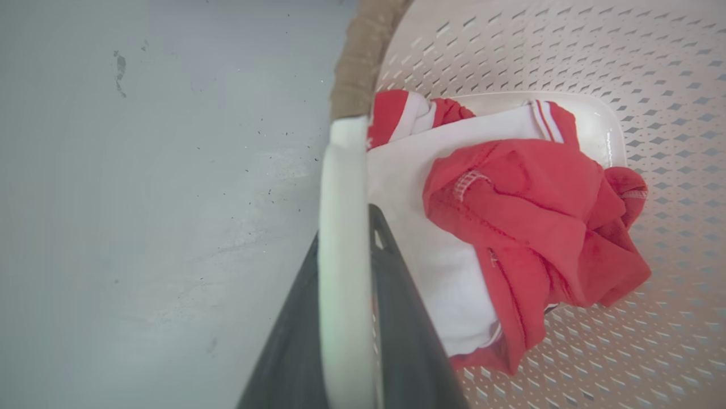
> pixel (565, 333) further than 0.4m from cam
No
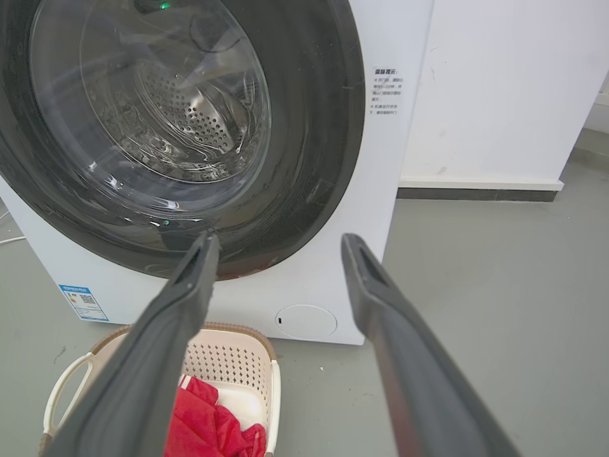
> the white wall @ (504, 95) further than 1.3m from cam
No
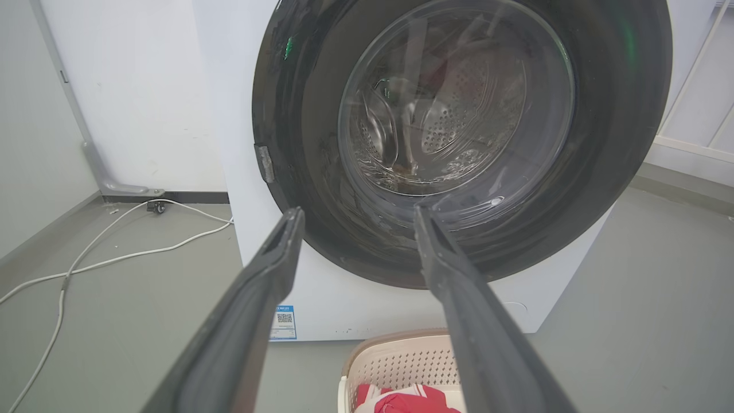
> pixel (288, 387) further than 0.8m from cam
No
